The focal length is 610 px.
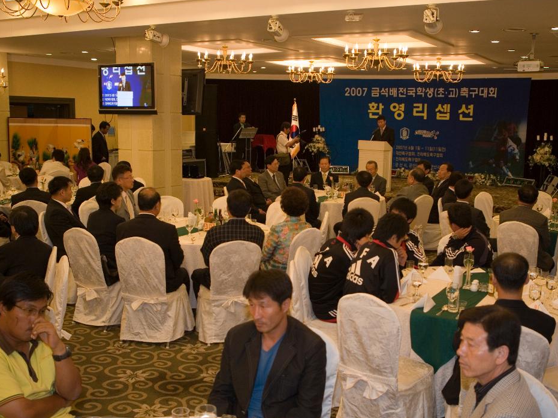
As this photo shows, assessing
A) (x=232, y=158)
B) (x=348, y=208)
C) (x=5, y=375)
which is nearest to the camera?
(x=5, y=375)

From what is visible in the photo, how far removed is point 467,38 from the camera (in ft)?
31.7

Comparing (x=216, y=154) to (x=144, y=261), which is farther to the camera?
(x=216, y=154)

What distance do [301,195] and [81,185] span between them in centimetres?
457

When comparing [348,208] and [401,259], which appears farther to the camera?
[348,208]

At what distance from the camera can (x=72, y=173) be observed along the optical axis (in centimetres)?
1165

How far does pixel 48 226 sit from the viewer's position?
241 inches

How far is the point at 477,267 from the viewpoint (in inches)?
200

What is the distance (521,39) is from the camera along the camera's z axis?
9.58m

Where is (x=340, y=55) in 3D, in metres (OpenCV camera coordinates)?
(1.33, -3.30, 13.18)

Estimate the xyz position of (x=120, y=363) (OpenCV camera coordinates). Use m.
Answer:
(-1.31, 1.28, 5.13)

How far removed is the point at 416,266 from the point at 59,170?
688cm

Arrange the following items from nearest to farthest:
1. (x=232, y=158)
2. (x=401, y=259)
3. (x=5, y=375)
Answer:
(x=5, y=375) < (x=401, y=259) < (x=232, y=158)

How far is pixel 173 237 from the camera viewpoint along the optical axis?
5.35 m

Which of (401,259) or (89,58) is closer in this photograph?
(401,259)

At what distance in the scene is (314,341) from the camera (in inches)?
109

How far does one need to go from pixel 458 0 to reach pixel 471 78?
1220cm

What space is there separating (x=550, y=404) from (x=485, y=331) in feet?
1.44

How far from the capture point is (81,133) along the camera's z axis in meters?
16.0

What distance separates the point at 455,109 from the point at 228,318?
14.9m

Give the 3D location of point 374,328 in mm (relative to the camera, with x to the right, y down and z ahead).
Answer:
(548, 683, 3468)

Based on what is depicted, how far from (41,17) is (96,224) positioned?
5.70m

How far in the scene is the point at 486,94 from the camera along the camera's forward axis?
1784 centimetres
